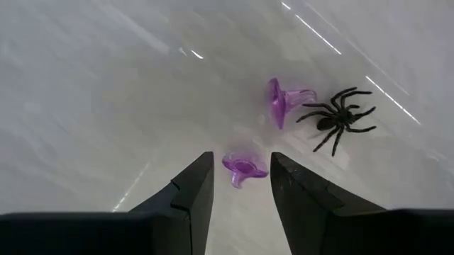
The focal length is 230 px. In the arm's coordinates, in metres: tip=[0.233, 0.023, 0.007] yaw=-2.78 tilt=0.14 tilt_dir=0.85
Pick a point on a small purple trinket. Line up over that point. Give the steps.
Small purple trinket: pixel (243, 162)
Spot straight below the gripper: (248, 152)
Error right in the picture ≈ -0.002 m
Error up in the picture ≈ -0.006 m
Picture right, in the arm's axes = (cos(yaw), sin(yaw)) = (cos(-2.78), sin(-2.78)) = (-0.935, -0.354)
Picture up, in the arm's axes = (-sin(yaw), cos(yaw)) = (0.354, -0.935)
Move = error right · picture right + error up · picture up = -0.002 · (-0.935, -0.354) + (-0.006) · (0.354, -0.935) = (0.000, 0.006) m
Goal = tip + move = (0.233, 0.023) + (0.000, 0.006) = (0.233, 0.029) m
Length of the move = √(0.000² + 0.006²) = 0.006 m
Lined up before the move (within 0.02 m)? 0.006 < 0.02, so yes
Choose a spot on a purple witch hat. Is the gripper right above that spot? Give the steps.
Purple witch hat: pixel (286, 99)
Spot straight below the gripper: (248, 152)
Error right in the picture ≈ 0.015 m
Error up in the picture ≈ 0.029 m
Picture right, in the arm's axes = (cos(yaw), sin(yaw)) = (cos(-2.78), sin(-2.78)) = (-0.935, -0.354)
Picture up, in the arm's axes = (-sin(yaw), cos(yaw)) = (0.354, -0.935)
Move = error right · picture right + error up · picture up = 0.015 · (-0.935, -0.354) + 0.029 · (0.354, -0.935) = (-0.004, -0.032) m
Goal = tip + move = (0.233, 0.023) + (-0.004, -0.032) = (0.229, -0.009) m
Length of the move = √((-0.004)² + (-0.032)²) = 0.032 m
Lined up (within 0.02 m)? 0.032 ≥ 0.02, so no
